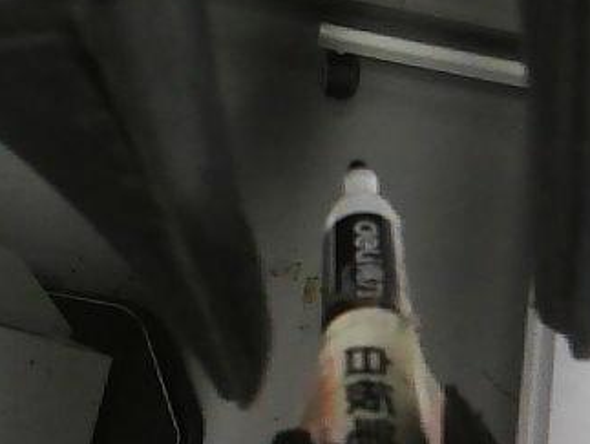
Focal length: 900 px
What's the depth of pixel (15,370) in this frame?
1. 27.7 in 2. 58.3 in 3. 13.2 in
1.
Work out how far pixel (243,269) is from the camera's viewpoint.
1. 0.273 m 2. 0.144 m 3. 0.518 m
2.
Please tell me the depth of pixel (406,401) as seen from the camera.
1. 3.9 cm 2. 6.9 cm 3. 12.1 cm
3.
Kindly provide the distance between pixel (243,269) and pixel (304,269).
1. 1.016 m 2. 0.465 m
1.
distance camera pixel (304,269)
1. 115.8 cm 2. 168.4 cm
1.
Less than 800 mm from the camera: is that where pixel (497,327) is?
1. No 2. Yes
1.
